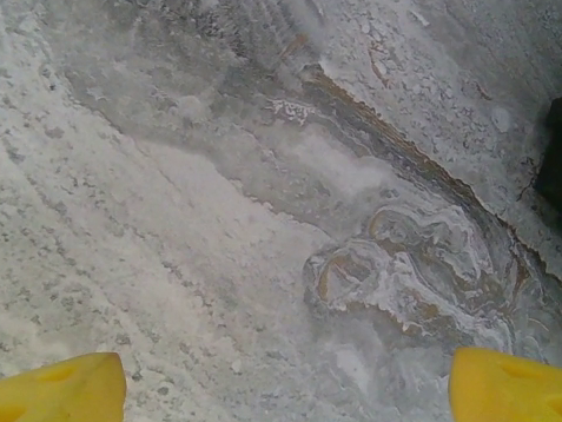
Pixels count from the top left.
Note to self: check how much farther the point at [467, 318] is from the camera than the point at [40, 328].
around 6.2 cm
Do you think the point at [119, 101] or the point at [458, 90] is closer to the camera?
the point at [119, 101]
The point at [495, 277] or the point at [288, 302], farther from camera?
the point at [495, 277]
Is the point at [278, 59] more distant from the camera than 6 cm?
yep
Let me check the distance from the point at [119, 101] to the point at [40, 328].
around 6.0 cm
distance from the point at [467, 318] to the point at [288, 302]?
around 7.5 cm
